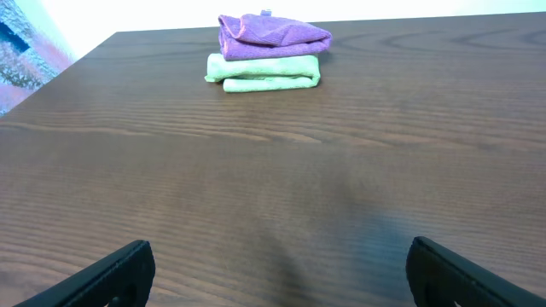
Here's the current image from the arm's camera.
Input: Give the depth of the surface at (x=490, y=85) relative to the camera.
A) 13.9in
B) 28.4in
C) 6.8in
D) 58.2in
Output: A
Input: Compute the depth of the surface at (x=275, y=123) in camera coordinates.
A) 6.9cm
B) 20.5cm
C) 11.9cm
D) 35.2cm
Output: D
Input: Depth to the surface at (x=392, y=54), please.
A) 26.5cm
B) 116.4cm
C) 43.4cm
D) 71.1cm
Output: C
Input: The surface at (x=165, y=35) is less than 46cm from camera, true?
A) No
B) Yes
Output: A
